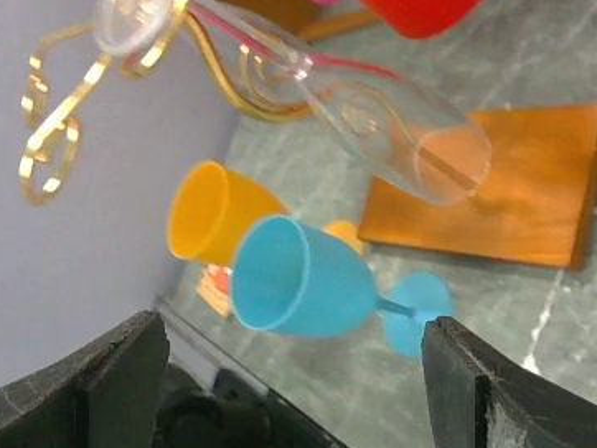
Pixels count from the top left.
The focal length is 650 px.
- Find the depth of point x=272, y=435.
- I'd say 62.4 centimetres.
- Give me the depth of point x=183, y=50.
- Depth: 81.5 centimetres.
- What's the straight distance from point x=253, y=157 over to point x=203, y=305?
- Estimated: 19.3 centimetres.
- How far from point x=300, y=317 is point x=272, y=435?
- Best guess: 24.8 centimetres.
